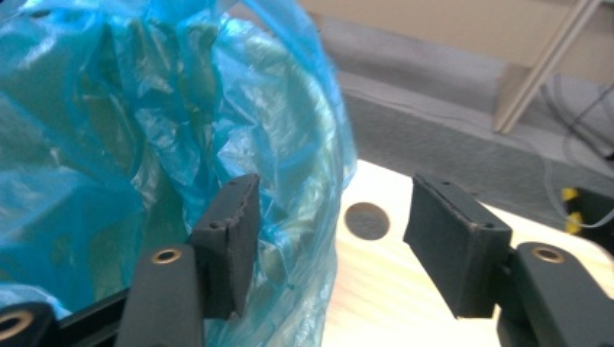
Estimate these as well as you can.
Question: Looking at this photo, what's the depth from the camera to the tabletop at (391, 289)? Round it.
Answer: 30 centimetres

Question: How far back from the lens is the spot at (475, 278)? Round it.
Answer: 7 centimetres

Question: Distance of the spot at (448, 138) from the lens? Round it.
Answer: 143 centimetres

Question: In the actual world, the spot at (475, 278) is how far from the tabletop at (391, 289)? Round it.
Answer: 25 centimetres

